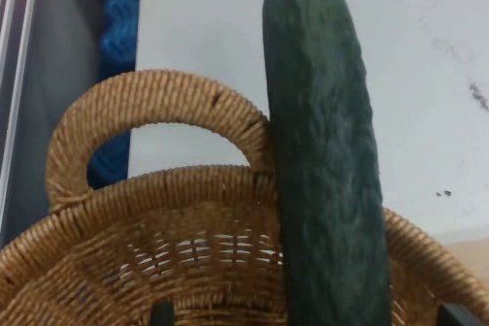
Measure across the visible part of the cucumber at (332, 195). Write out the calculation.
True size ≈ 3.6 cm
Opposite edges: (278, 200), (381, 191)
Size in the image = √((381 − 278)² + (200 − 191)²) = 103 px
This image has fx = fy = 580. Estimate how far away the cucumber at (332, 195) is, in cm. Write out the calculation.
Distance from the camera = focal length × true size ÷ size in the image = 580 × 3.6 ÷ 103 = 20.3 cm
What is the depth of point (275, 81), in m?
0.225
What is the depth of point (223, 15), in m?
0.422
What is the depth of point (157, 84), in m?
0.231
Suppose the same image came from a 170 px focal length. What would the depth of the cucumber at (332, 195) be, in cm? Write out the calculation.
Distance from the camera = focal length × true size ÷ size in the image = 170 × 3.6 ÷ 103 = 5.9 cm
